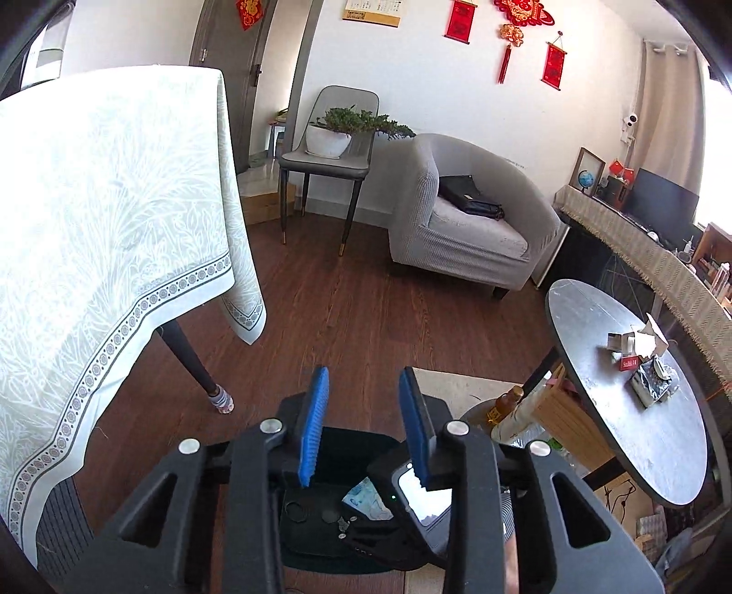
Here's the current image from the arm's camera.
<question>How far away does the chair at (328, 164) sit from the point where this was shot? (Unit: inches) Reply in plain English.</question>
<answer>The chair at (328, 164) sits 43.6 inches from the camera.</answer>
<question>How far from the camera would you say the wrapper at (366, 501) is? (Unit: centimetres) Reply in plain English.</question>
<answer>Relative to the camera, the wrapper at (366, 501) sits at a depth of 25.9 centimetres.</answer>
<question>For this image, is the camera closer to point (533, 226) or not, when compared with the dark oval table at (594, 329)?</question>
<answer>no</answer>
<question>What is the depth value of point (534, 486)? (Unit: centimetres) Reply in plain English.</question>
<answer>The camera is separated from point (534, 486) by 5.4 centimetres.</answer>
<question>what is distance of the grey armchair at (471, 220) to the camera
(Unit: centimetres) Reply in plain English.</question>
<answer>In this image, the depth of the grey armchair at (471, 220) is roughly 110.0 centimetres.</answer>
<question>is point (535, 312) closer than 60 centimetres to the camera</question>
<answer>no</answer>
